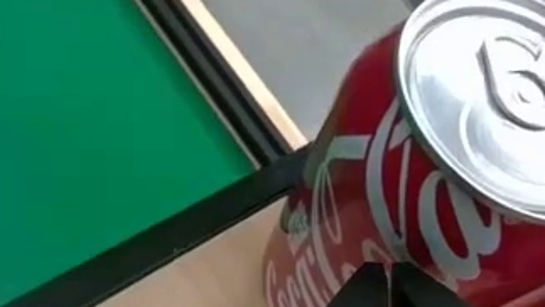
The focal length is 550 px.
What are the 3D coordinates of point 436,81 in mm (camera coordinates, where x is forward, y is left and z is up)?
(101, -31, 13)

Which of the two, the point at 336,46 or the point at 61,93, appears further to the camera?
the point at 336,46

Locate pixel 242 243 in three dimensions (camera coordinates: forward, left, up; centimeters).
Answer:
(20.6, 1.1, -3.4)

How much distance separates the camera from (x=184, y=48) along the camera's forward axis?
416 mm

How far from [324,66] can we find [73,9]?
44.75 inches

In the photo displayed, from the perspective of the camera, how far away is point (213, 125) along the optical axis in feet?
1.314

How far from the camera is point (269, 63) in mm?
1487

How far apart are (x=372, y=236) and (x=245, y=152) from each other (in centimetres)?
28.6

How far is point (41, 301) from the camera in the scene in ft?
0.508

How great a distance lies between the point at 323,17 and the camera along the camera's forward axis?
160.1cm

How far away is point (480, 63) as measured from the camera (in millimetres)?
105

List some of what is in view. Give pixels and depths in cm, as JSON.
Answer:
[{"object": "red Coca-Cola can", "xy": [466, 186], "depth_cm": 9.2}]

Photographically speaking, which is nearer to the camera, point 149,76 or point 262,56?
point 149,76

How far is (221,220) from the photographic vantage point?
0.175 metres

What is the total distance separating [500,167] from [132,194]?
0.301 m

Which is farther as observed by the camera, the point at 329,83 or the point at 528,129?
the point at 329,83

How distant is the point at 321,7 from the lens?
1.618m

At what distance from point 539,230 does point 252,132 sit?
0.998 ft
